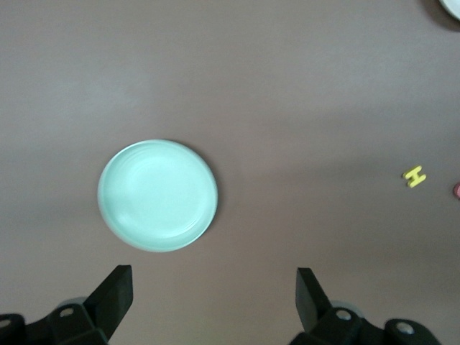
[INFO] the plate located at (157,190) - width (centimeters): 20.3
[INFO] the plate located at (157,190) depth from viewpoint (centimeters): 49.8
